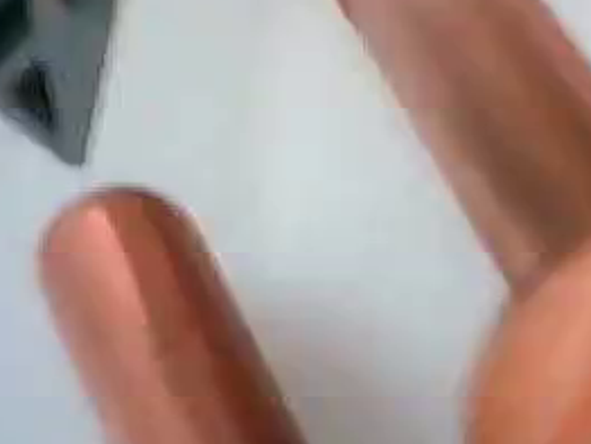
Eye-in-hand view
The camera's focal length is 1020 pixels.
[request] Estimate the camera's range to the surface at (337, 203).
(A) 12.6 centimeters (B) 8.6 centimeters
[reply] A
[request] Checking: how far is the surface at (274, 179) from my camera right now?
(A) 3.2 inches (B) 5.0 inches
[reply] B
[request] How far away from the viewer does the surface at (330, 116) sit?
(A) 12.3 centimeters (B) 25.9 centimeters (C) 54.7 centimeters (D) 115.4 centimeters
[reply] A
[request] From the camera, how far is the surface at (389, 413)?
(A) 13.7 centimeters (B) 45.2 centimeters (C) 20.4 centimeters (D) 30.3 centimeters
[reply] A
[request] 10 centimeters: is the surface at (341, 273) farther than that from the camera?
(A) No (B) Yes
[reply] B
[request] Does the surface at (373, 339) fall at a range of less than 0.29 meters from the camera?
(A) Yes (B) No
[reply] A
